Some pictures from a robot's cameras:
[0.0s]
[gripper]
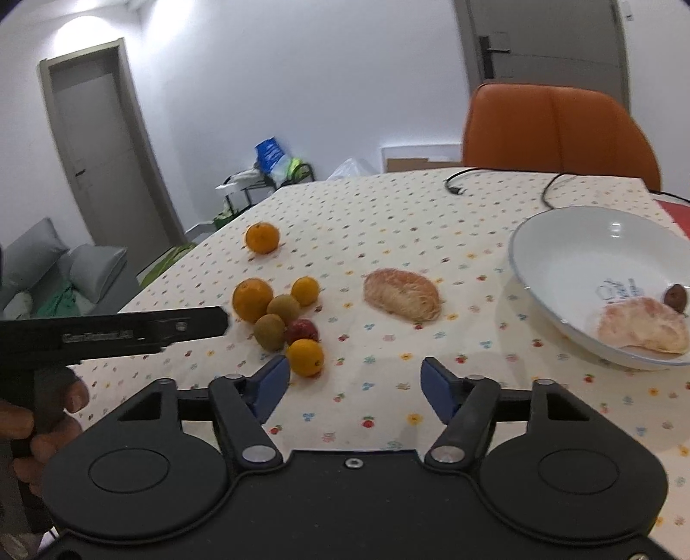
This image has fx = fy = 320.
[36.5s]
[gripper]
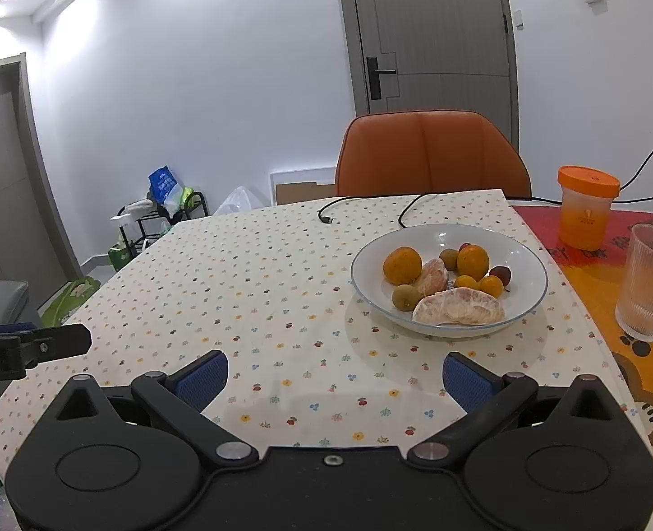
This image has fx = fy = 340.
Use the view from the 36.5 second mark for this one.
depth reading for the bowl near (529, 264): 12.5 inches
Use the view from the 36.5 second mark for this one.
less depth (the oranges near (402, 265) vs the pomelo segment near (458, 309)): the pomelo segment
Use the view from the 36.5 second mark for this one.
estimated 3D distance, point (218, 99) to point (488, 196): 65.9 inches
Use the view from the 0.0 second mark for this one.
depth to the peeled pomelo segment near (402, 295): 9.6 inches
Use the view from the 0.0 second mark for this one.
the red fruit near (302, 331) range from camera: 8.8 inches
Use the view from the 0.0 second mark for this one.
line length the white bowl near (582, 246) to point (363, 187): 14.3 inches
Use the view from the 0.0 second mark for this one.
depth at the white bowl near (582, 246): 9.6 inches
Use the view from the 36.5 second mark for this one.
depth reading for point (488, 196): 22.8 inches
